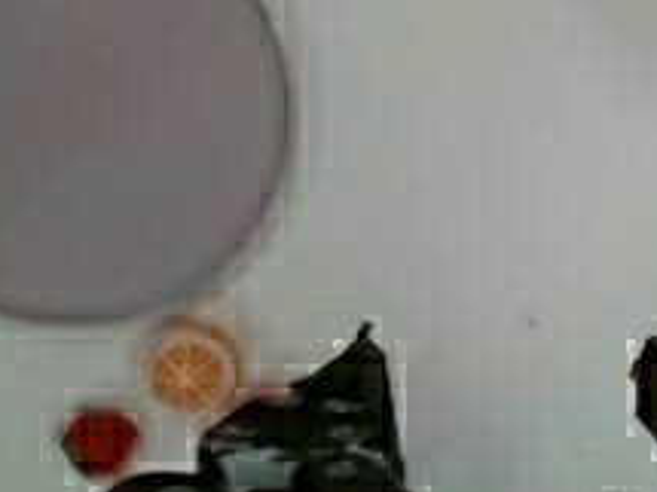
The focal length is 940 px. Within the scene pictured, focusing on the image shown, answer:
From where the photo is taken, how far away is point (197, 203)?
0.528m

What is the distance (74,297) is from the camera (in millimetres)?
526

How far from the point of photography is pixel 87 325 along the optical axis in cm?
54.2

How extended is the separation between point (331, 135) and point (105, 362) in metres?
0.183

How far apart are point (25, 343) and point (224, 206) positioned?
14.0 centimetres

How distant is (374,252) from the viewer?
0.541 meters

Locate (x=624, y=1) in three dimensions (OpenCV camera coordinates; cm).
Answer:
(17.1, -14.1, 53.7)

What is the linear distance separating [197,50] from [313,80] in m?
0.069

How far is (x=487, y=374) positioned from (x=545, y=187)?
0.112m

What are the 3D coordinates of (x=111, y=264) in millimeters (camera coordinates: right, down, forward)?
(-121, 10, 526)

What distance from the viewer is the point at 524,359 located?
53.9 cm

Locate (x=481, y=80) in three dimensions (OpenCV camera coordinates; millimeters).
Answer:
(88, -95, 540)

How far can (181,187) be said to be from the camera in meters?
0.529

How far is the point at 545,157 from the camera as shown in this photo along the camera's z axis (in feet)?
1.766

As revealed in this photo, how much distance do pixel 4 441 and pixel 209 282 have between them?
147mm

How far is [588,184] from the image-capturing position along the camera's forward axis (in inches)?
21.19

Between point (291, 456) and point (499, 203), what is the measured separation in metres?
0.444

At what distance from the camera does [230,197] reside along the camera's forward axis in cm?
52.8
